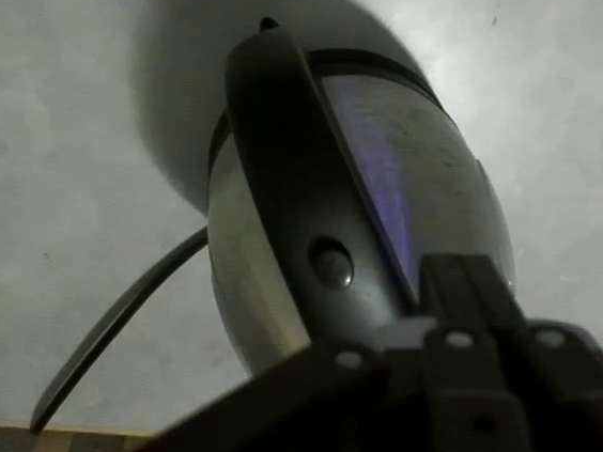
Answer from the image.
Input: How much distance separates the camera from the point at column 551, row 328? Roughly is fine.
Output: 0.13m from the camera.
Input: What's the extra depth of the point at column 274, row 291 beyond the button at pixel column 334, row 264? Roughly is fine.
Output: The point at column 274, row 291 is 0.05m farther back.
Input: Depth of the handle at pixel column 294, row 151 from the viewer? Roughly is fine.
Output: Estimated at 0.28m.
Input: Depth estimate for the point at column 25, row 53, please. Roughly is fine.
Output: 0.45m from the camera.
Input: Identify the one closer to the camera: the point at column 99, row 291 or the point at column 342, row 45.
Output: The point at column 342, row 45 is closer.
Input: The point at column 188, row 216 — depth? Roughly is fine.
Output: Around 0.52m.
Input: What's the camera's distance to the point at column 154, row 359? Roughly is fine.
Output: Estimated at 0.58m.
